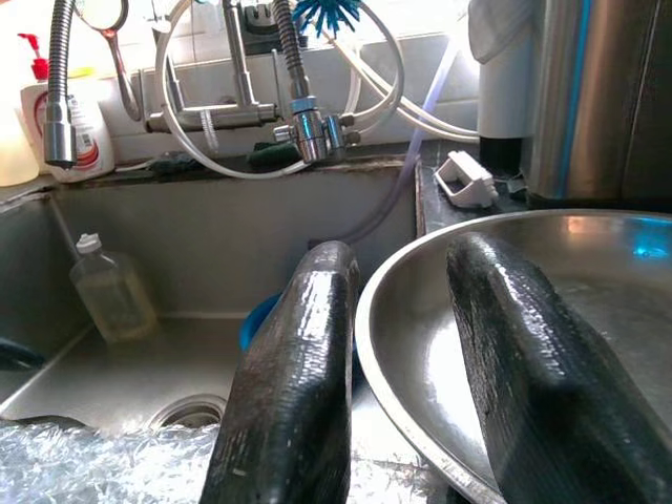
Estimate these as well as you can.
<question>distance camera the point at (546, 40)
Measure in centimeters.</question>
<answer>25.6</answer>
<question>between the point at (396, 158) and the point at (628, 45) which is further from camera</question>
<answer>point at (396, 158)</answer>
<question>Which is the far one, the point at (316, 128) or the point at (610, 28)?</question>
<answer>point at (316, 128)</answer>
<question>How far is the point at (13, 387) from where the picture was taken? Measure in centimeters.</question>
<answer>50.7</answer>
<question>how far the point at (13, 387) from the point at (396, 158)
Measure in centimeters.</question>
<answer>54.6</answer>
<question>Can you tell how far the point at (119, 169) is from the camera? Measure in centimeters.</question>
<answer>58.4</answer>
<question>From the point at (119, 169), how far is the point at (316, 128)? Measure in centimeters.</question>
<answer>38.9</answer>
